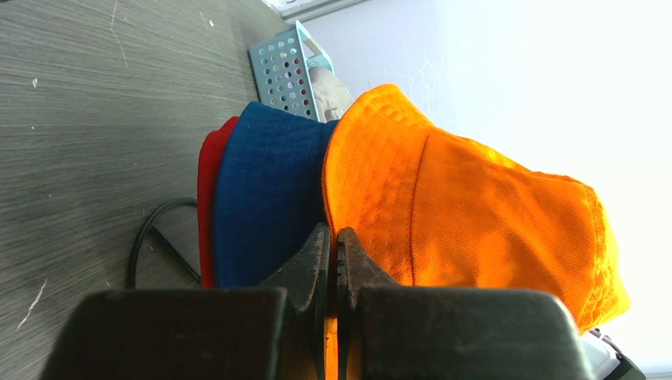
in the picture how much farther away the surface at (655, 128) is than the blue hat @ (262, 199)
around 54.7 centimetres
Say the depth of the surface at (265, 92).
around 49.8 centimetres
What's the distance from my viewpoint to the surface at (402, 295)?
around 3.4 centimetres
